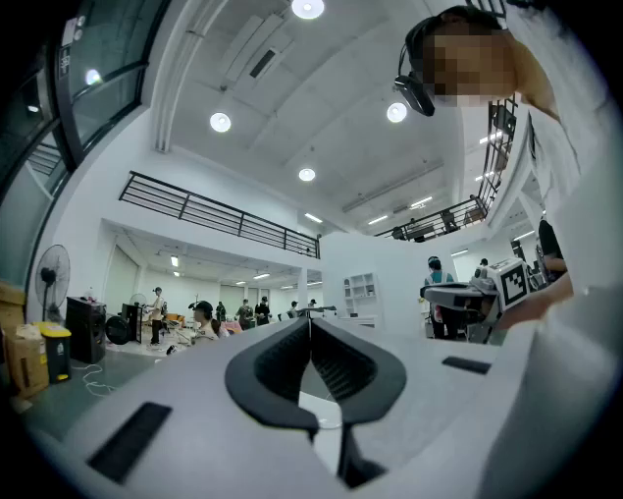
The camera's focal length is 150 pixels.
[request] I need to know: is point 402,194 over 1000cm from the camera?
[reply] no
[request] Estimate depth: point 346,242. Use a full sentence.
[reply] The scene depth at point 346,242 is 450cm.
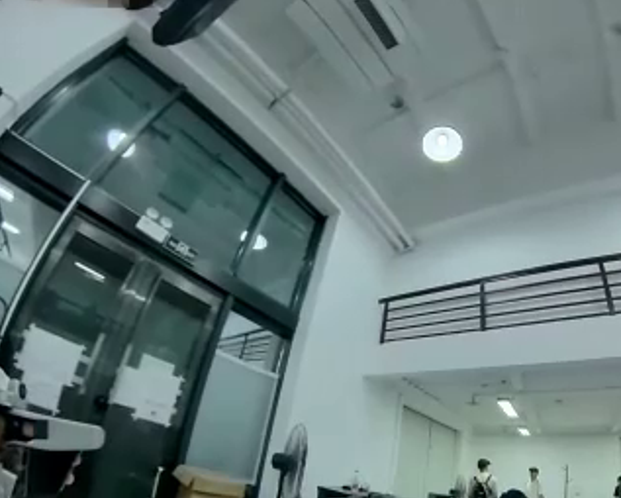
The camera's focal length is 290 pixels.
[request] I need to know: is point 375,120 over 200cm from the camera?
[reply] yes
[request] Estimate depth: point 486,93. Use a full sentence.
[reply] The scene depth at point 486,93 is 361cm.
